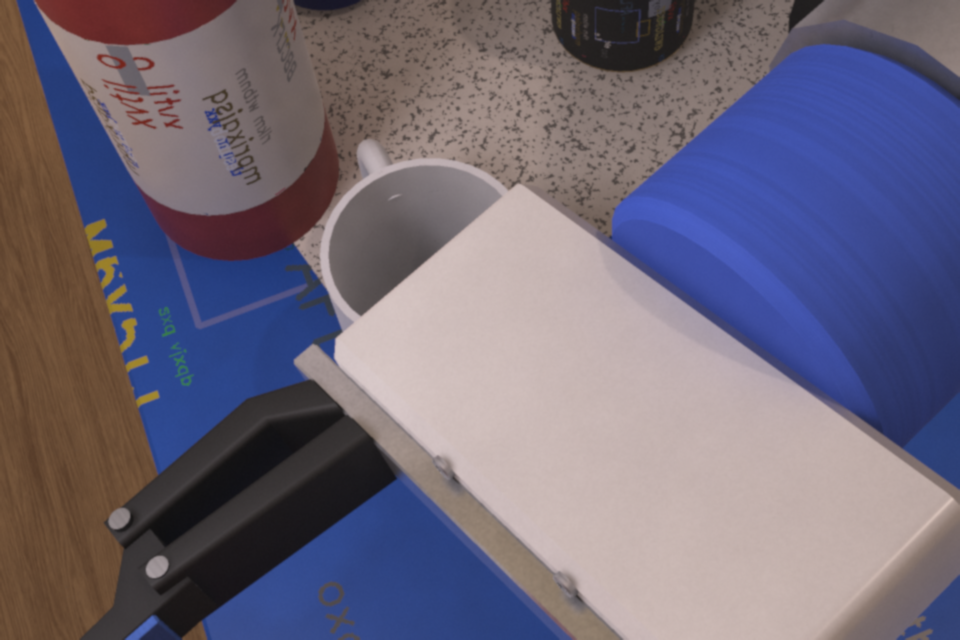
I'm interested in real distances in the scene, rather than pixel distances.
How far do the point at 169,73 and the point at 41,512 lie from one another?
3.814 feet

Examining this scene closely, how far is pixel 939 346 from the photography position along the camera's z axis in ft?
0.799

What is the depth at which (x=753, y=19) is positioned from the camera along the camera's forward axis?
2.151 feet

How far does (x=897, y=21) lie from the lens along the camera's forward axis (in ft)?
0.830

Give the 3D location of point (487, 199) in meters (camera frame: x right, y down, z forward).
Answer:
(0.003, -0.044, 0.518)

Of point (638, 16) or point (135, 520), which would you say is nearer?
point (135, 520)

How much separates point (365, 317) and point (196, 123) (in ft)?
0.881

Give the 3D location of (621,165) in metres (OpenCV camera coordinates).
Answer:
(0.063, -0.069, 0.626)

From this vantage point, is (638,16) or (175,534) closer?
(175,534)

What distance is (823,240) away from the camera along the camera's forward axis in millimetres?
237

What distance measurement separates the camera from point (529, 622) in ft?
1.771

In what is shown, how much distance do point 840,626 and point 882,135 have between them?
3.33 inches

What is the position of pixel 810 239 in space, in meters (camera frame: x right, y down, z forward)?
(0.056, -0.014, 0.237)

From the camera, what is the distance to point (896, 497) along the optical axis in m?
0.227

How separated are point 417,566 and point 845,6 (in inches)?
13.39

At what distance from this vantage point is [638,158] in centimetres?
62.7

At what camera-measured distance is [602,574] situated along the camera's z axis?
23.3 cm

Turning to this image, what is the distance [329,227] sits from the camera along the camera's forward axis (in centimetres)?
50.3

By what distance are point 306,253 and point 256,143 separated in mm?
80

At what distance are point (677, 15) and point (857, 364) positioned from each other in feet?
1.345
